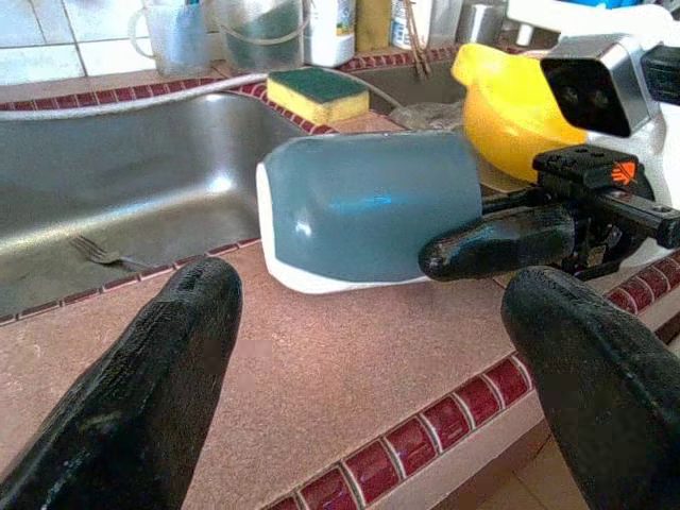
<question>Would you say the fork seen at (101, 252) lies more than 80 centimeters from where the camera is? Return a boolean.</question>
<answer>False</answer>
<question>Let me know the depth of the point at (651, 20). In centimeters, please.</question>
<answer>16.2</answer>
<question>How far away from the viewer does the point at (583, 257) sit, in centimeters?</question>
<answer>19.6</answer>
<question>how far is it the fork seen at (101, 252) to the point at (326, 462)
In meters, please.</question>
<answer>0.441</answer>
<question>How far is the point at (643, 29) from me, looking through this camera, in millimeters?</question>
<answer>162</answer>
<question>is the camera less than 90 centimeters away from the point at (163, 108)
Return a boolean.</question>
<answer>True</answer>
